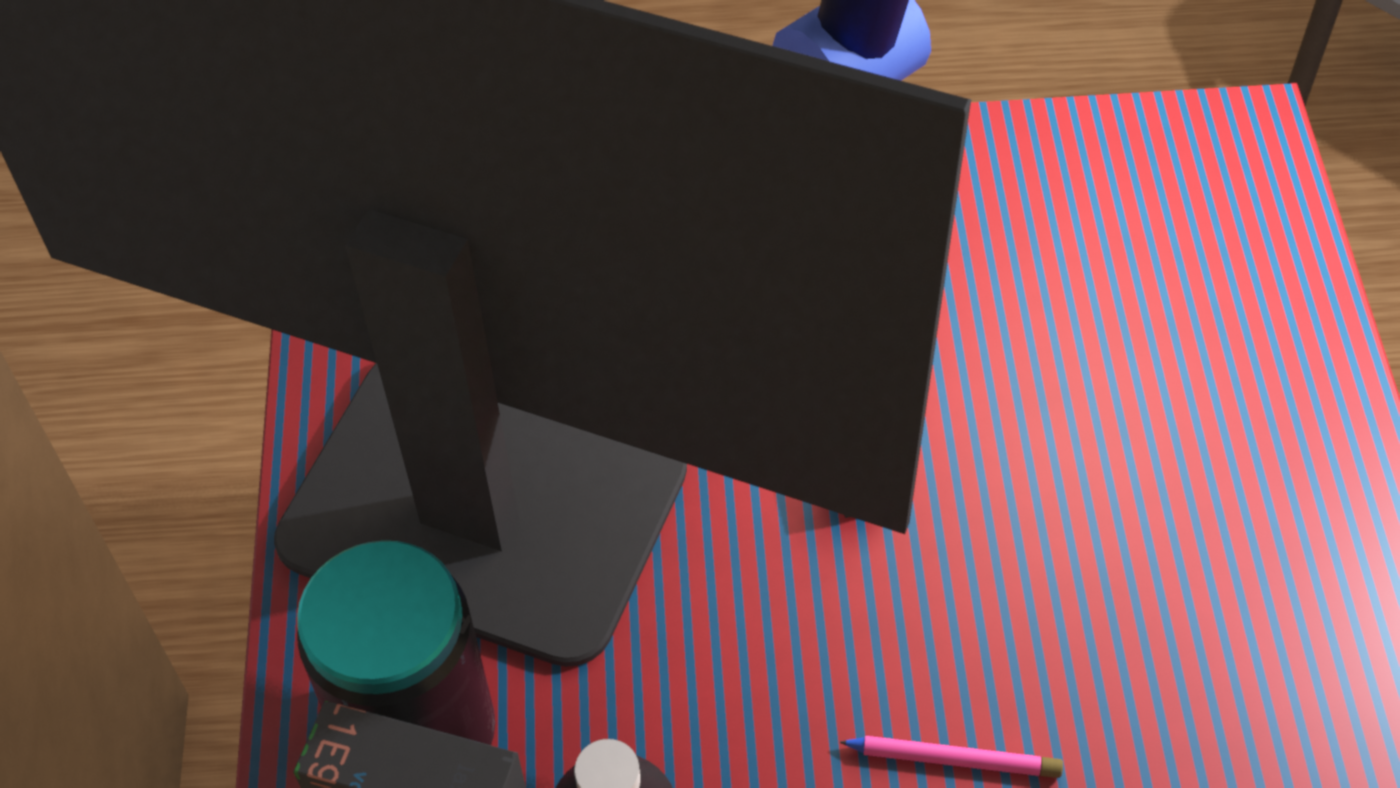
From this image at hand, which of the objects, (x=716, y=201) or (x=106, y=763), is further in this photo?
(x=106, y=763)

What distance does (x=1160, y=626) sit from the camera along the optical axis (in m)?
1.13

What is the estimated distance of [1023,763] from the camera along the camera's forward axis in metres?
1.07

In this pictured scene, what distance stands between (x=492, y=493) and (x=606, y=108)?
34.0cm

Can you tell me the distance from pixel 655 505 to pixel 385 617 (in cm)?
24.3

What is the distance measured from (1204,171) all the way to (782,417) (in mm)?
502

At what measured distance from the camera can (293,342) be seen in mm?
1256

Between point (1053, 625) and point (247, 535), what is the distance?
4.251ft

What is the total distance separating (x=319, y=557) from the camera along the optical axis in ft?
3.78

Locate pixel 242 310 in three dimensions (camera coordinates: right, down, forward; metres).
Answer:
(-0.262, -0.048, 1.092)

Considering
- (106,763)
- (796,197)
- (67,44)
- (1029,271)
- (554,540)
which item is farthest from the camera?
(106,763)

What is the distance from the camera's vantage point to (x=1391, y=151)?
8.202 ft

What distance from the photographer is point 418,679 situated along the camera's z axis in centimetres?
96.3

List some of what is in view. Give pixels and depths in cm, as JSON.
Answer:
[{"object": "jar", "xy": [395, 640], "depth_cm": 96.4}]

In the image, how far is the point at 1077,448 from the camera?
1.20 meters

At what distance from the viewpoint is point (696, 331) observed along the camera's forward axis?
0.94 meters

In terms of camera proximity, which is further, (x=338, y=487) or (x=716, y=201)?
(x=338, y=487)

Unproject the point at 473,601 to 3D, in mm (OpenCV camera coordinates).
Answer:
(-135, 123, 1134)
